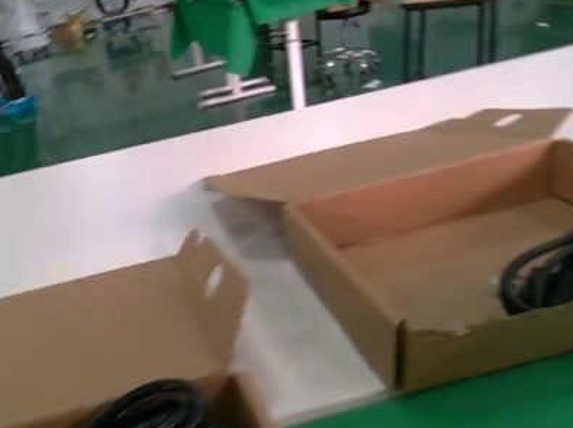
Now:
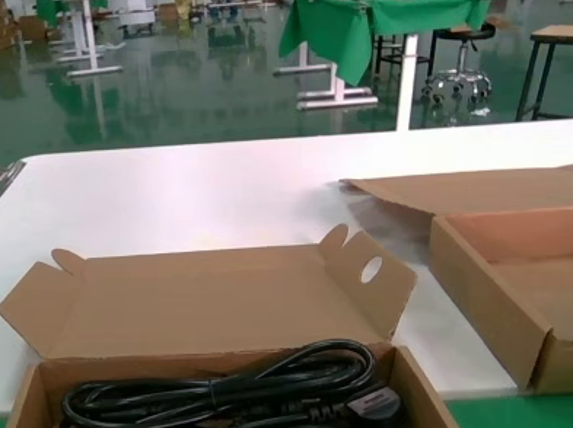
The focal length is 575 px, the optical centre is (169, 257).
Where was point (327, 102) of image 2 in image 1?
[226, 97]
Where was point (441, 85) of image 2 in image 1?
[331, 64]
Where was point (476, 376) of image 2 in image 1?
[342, 383]
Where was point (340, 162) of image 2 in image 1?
[210, 158]
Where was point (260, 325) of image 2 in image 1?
[89, 371]
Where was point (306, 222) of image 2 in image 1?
[167, 230]
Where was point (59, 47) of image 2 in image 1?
out of view
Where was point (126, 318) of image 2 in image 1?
out of view
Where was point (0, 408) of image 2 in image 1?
out of view
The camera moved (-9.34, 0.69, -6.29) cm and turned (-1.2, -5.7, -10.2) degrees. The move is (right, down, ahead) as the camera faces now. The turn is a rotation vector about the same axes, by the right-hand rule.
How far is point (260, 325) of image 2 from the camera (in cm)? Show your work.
In image 1: (89, 371)
Lens distortion: small
Without the rotation = (89, 371) rotated by (1.2, 5.7, 10.2) degrees = (129, 347)
Parallax in x = 129 - 260 = -131 px
Pixels from centre = 129 - 169 = -40 px
Depth = (focal length * move right - pixels from centre * move ahead) / parallax = (575 * (-9.34) - (-40) * (-6.29)) / (-131) = (-5370.5 - 251.6) / (-131) = -5622.1 / (-131) = 42.9 cm
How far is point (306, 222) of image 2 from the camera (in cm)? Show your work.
In image 1: (167, 230)
Lens distortion: small
Without the rotation = (167, 230) rotated by (1.2, 5.7, 10.2) degrees = (230, 223)
Parallax in x = 230 - 306 = -76 px
Pixels from centre = 230 - 169 = 61 px
Depth = (focal length * move right - pixels from centre * move ahead) / parallax = (575 * (-9.34) - 61 * (-6.29)) / (-76) = (-5370.5 - (-383.69)) / (-76) = -4986.81 / (-76) = 65.6 cm
